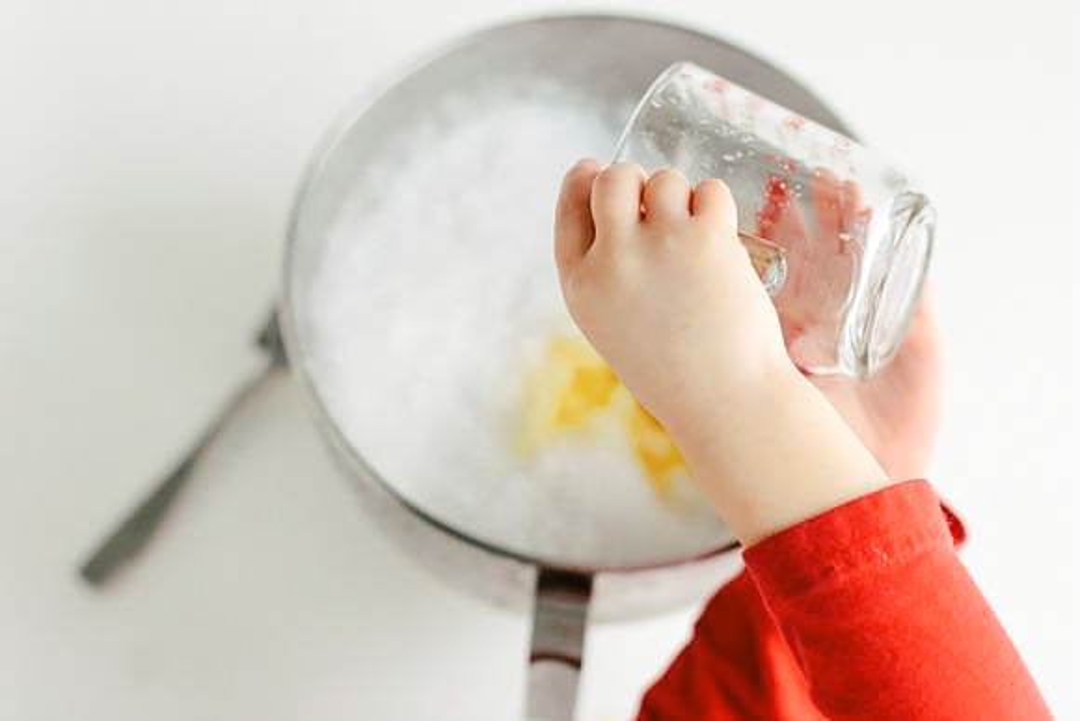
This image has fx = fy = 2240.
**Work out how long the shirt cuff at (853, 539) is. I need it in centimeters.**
7.0 centimetres

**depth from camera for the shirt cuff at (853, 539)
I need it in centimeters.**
75.0 centimetres

